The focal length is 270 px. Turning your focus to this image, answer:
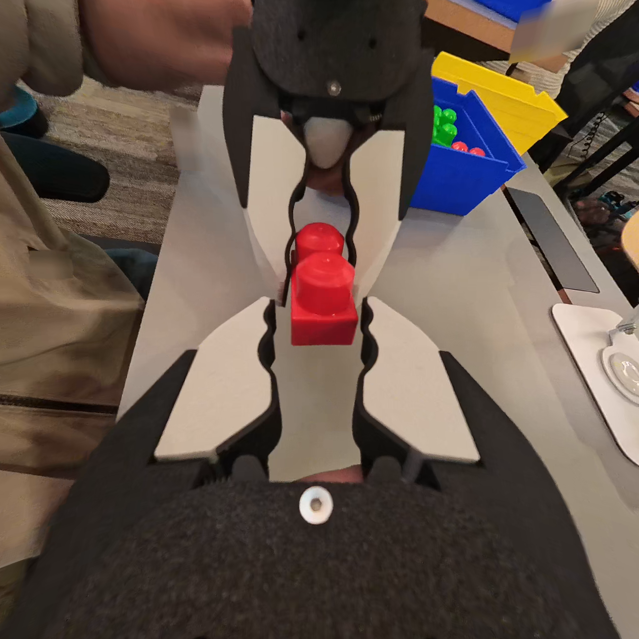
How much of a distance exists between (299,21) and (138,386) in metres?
0.248

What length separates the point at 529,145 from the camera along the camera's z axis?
0.612m

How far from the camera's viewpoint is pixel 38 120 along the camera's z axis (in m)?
1.146

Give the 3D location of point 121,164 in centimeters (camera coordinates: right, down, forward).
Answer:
(-91.2, -71.5, 123.5)

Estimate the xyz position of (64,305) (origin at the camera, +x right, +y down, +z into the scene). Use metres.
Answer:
(-0.214, -0.012, 0.226)

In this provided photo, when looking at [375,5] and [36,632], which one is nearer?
[36,632]

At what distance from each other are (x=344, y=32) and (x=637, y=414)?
1.761 ft

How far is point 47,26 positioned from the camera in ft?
0.632

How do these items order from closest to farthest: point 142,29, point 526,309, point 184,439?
point 184,439, point 142,29, point 526,309

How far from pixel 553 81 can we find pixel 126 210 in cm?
169.8

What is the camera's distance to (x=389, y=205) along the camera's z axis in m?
0.138

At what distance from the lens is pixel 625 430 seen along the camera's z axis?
33.6cm

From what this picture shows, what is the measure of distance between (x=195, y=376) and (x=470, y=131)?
59.6cm

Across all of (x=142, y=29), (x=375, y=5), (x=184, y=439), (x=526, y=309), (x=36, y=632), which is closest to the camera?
(x=36, y=632)

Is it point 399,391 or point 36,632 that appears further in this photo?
point 399,391

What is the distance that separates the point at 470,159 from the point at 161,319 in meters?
0.420

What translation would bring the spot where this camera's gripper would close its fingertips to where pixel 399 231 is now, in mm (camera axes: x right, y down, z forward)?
(121, -122, 258)

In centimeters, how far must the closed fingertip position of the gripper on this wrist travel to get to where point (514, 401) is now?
30.5

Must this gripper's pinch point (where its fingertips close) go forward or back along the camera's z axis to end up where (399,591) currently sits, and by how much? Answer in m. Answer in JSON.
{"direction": "back", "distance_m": 0.104}

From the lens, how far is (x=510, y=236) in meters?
0.482

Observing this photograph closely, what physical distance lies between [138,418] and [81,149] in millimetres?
1723

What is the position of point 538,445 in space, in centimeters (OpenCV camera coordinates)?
(24.2, 13.9, 29.6)

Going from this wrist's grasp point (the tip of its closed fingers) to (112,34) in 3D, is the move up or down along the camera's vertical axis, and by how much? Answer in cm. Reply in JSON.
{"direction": "up", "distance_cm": 20.1}

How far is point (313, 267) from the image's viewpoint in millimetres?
118

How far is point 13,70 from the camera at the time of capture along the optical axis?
0.203 metres

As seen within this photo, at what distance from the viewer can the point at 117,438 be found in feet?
0.210

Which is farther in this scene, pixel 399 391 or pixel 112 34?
pixel 112 34
